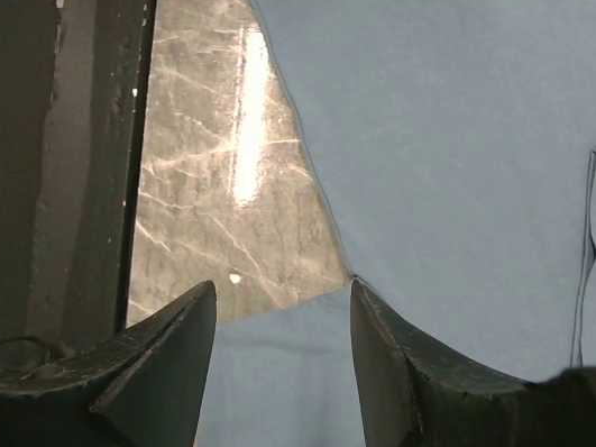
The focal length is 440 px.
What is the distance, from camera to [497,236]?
0.28 meters

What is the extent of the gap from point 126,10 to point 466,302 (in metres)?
0.31

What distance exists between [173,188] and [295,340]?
0.431ft

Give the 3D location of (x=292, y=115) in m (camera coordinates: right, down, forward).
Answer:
(-0.004, -0.073, 0.300)

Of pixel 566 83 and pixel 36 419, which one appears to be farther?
pixel 566 83

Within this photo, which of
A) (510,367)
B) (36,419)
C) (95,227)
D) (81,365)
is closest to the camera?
(36,419)

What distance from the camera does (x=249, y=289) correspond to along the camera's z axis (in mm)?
288

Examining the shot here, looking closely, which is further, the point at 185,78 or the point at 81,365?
the point at 185,78

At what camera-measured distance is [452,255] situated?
10.92 inches

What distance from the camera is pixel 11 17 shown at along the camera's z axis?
12.78 inches

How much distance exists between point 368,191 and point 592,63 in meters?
0.16

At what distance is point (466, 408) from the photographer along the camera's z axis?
4.6 cm

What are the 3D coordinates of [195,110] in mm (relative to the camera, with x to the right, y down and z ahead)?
(-71, -78, 307)

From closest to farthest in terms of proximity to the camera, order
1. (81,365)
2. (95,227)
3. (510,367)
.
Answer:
(81,365)
(510,367)
(95,227)

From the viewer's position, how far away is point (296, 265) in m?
0.29

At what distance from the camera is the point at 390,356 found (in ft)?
0.28

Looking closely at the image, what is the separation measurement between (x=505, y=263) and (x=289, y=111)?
0.17 meters

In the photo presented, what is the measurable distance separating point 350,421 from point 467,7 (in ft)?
0.92

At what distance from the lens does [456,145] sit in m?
0.29

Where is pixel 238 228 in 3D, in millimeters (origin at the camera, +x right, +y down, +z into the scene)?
(-39, 3, 294)

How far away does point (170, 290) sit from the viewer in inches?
11.54

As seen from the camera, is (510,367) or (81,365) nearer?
(81,365)

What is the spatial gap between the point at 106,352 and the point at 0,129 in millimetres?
302
